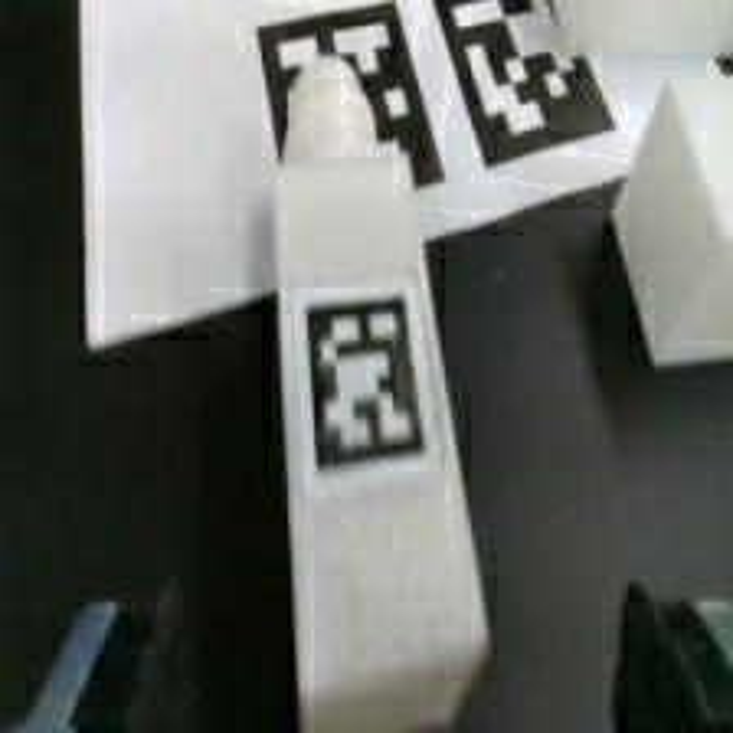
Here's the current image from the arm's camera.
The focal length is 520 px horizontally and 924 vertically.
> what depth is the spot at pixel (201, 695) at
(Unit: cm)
Approximately 10.4cm
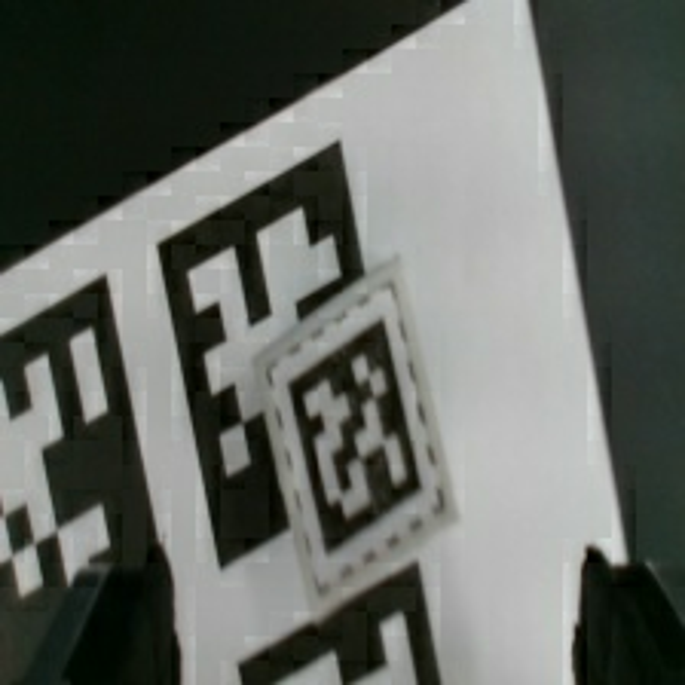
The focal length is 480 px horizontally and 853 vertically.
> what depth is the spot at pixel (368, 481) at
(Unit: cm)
Approximately 9.3cm
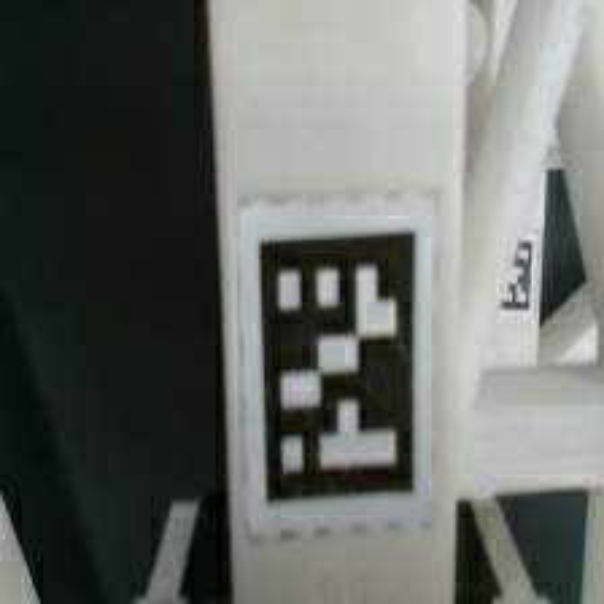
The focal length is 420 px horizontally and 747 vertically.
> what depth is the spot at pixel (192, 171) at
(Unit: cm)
Approximately 22.9cm
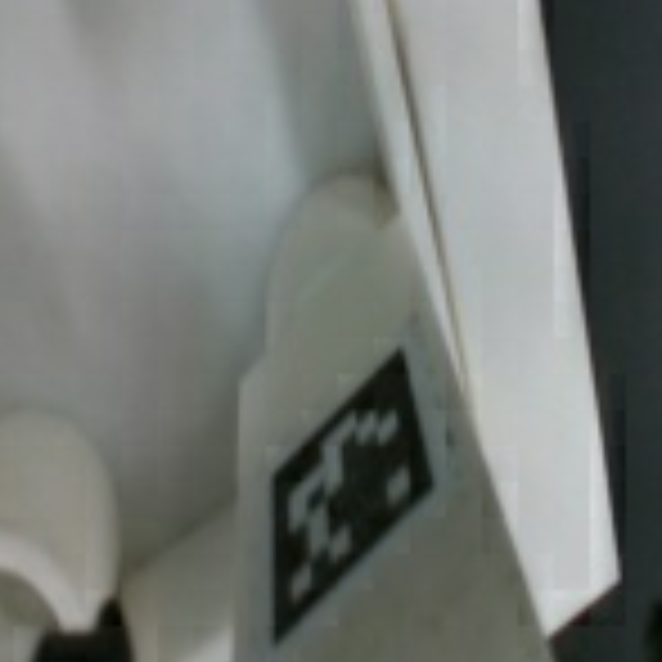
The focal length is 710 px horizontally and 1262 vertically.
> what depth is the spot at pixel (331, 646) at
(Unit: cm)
Approximately 7.2cm
